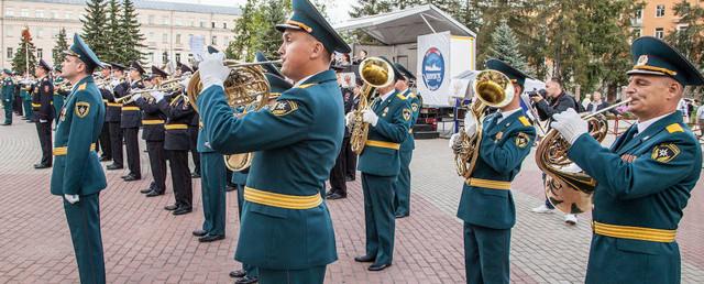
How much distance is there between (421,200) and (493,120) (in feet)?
16.5

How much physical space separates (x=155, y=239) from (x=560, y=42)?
135 feet

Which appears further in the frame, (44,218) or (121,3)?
(121,3)

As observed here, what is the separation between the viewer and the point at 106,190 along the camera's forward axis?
9633 millimetres

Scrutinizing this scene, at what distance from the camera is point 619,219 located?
115 inches

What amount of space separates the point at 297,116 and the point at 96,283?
3036 mm

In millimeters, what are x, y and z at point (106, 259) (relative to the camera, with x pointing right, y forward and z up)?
(-2597, 5887, -1238)

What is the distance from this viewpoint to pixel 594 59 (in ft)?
151

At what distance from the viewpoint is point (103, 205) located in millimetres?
8508

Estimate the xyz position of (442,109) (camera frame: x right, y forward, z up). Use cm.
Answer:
(355, 2181, 127)

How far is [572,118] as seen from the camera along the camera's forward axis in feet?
9.41

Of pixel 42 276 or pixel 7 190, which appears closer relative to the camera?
pixel 42 276

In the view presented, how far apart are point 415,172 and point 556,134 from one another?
9281 mm

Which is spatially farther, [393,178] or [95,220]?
[393,178]

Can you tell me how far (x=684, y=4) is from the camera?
41906 millimetres

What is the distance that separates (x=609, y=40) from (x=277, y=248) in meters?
48.1

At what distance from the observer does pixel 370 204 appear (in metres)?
5.91

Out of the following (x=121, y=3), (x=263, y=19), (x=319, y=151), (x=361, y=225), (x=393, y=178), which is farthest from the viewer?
(x=121, y=3)

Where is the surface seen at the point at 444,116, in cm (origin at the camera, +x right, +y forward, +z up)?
(387, 2319, 108)

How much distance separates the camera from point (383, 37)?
2555cm

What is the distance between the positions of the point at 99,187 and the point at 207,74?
247cm

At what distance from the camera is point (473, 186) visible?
168 inches

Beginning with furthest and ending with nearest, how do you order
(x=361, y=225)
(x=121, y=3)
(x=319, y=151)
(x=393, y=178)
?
(x=121, y=3), (x=361, y=225), (x=393, y=178), (x=319, y=151)
